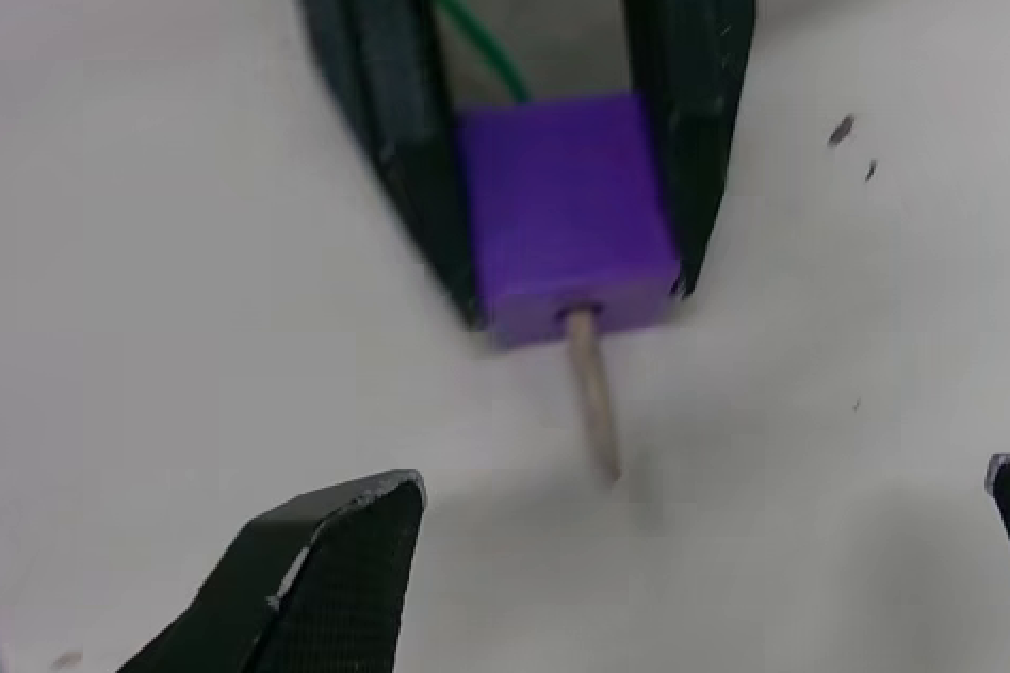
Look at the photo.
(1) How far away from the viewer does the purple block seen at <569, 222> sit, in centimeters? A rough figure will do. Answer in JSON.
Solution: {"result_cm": 12}
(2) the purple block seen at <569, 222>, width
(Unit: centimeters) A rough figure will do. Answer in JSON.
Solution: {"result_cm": 3}
